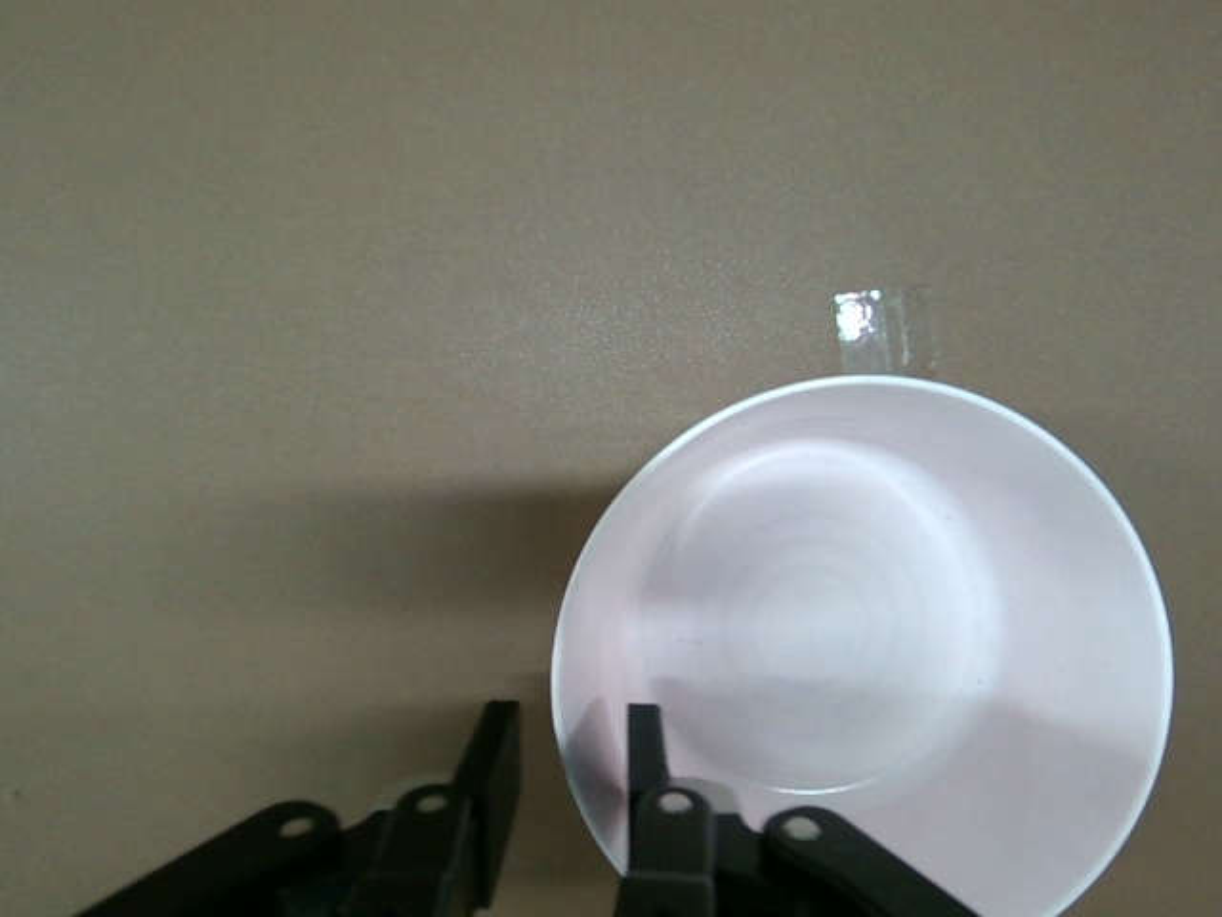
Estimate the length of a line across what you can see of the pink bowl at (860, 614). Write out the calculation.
Real size ≈ 11.9 cm
Opposite edges: (564, 601), (1172, 675)
Size in the image = sqrt((1172 - 564)^2 + (675 - 601)^2) = 612 px
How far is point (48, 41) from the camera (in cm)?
18.1
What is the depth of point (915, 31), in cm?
17.5
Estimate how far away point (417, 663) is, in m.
0.190
